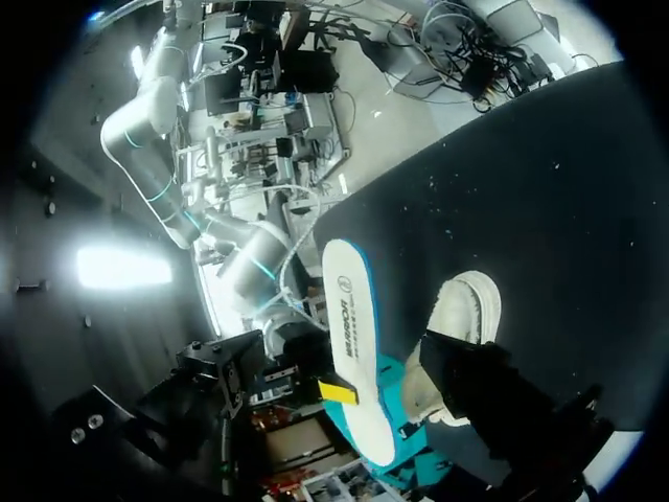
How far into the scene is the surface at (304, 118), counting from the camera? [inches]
Roughly 64.8 in.

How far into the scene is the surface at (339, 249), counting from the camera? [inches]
Roughly 5.9 in.

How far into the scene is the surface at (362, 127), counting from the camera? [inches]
Roughly 58.3 in.

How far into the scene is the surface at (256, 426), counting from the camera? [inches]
Roughly 119.8 in.

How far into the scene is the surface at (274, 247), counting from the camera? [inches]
Roughly 15.2 in.

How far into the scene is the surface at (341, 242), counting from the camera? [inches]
Roughly 5.7 in.

